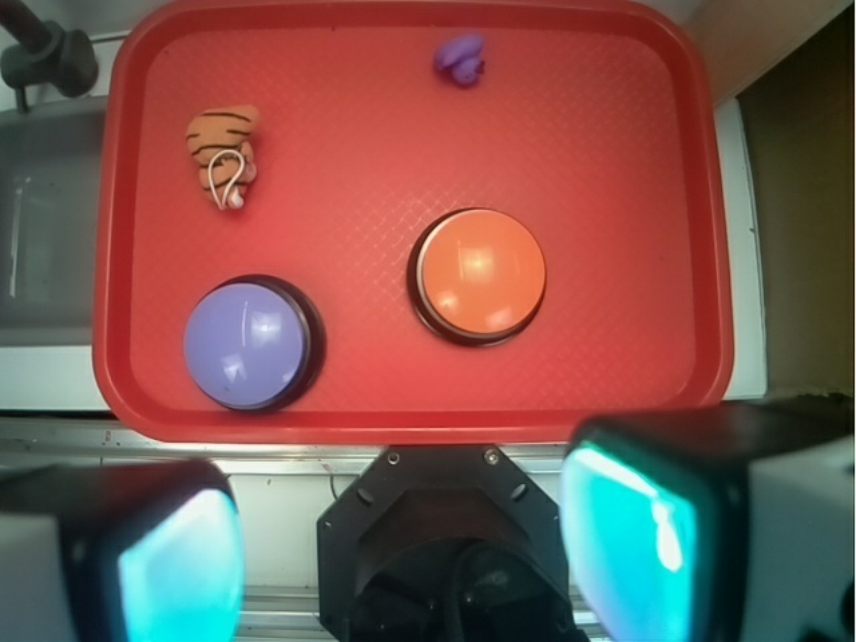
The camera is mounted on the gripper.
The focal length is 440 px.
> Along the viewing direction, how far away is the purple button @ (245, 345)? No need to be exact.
About 0.25 meters from the camera.
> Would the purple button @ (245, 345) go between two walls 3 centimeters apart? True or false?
false
